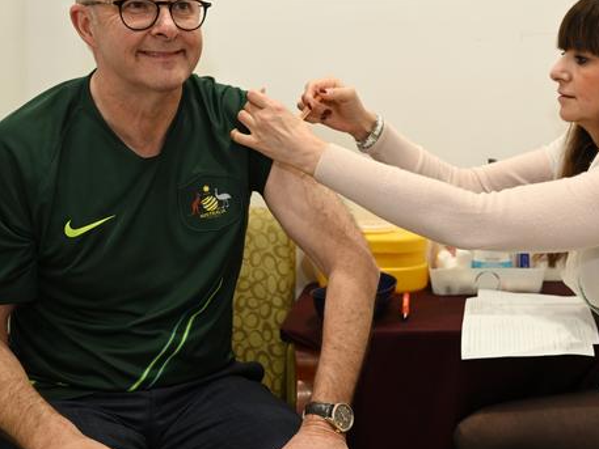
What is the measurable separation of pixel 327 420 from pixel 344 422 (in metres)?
0.03

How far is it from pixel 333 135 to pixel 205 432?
1.05m

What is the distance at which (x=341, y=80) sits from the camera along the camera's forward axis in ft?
7.14

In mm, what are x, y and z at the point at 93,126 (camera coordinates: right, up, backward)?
(-386, 185, -1440)

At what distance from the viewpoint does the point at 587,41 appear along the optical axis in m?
1.52

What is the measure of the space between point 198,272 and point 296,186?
27cm

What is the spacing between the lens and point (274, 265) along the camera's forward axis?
6.47ft

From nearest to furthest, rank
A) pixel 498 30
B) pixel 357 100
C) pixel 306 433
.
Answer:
pixel 306 433 → pixel 357 100 → pixel 498 30

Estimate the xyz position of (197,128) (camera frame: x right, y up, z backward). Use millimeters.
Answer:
(-202, 189, -1509)

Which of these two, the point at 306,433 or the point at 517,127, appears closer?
the point at 306,433

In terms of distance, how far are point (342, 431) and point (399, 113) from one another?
1.11m

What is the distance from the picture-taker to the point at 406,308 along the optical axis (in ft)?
5.86

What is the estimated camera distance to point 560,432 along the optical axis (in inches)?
57.4

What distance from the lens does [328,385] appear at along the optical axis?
4.66ft

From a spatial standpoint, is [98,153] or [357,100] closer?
[98,153]

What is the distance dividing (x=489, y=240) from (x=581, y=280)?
0.31 metres

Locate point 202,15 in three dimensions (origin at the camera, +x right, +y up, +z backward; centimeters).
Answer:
(-19, 41, -148)

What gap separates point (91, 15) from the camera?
1.44 m

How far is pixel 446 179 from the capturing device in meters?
1.92

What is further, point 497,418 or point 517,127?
point 517,127

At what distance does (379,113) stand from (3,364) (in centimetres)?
126

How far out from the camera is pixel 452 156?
2.23m

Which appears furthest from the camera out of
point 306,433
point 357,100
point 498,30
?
point 498,30
